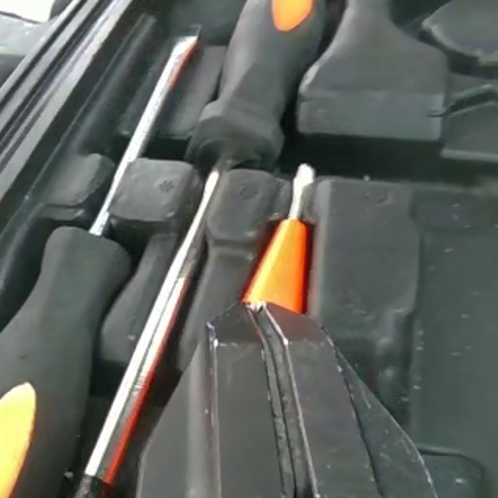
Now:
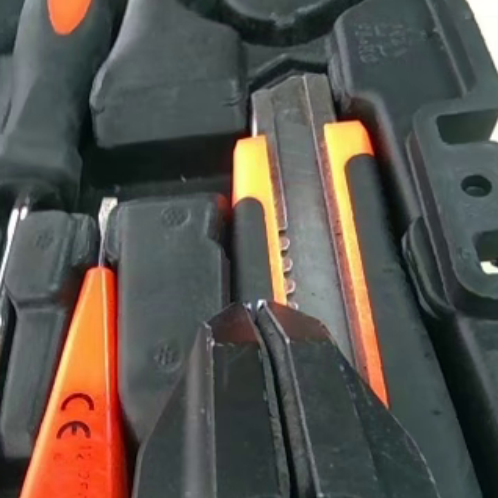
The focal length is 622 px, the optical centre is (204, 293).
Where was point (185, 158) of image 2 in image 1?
[377, 158]
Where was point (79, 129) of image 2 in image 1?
[282, 112]
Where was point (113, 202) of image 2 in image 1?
[309, 176]
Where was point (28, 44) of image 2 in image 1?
[249, 34]
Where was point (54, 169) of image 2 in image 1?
[261, 138]
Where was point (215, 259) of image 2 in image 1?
[413, 237]
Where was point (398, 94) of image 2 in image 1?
out of view
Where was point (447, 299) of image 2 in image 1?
out of view
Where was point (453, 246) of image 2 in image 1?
out of view
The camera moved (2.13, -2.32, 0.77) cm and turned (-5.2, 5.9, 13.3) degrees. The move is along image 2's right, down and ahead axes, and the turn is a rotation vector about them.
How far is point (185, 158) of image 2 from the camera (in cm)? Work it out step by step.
In image 1: (377, 158)
Lens distortion: small
Without the rotation = (377, 158) rotated by (5.2, -5.9, -13.3) degrees = (272, 72)
Disparity in x = 272 - 185 = 87 px
Pixels from centre = 272 - 204 = 68 px
Depth = (focal length * move right - pixels from centre * move ahead) / disparity = (622 * 2.13 - 68 * 0.77) / 87 = (1324.86 - 52.36) / 87 = 1272.5 / 87 = 14.6 cm
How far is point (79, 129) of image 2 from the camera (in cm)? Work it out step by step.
In image 1: (282, 112)
Lens distortion: small
Without the rotation = (282, 112) rotated by (5.2, -5.9, -13.3) degrees = (168, 44)
Disparity in x = 168 - 79 = 89 px
Pixels from centre = 168 - 204 = -36 px
Depth = (focal length * move right - pixels from centre * move ahead) / disparity = (622 * 2.13 - (-36) * 0.77) / 89 = (1324.86 - (-27.72)) / 89 = 1352.58 / 89 = 15.2 cm
